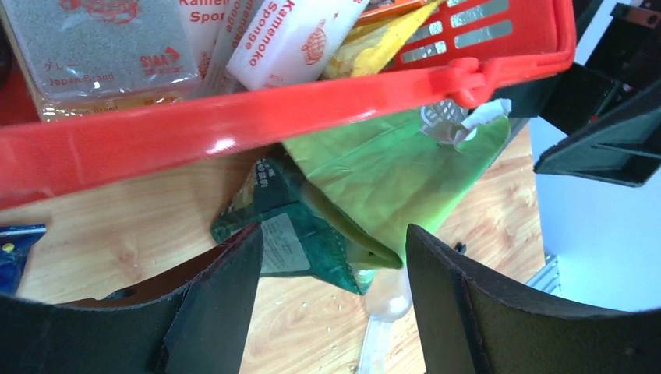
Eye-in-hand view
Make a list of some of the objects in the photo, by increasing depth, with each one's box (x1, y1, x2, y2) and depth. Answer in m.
1. green plastic packet: [211, 110, 510, 295]; 0.171 m
2. yellow packet: [323, 0, 444, 79]; 0.217 m
3. red plastic basket: [0, 0, 576, 209]; 0.227 m
4. dark green snack bag: [211, 146, 375, 295]; 0.249 m
5. clear plastic spoon: [357, 268, 412, 374]; 0.411 m

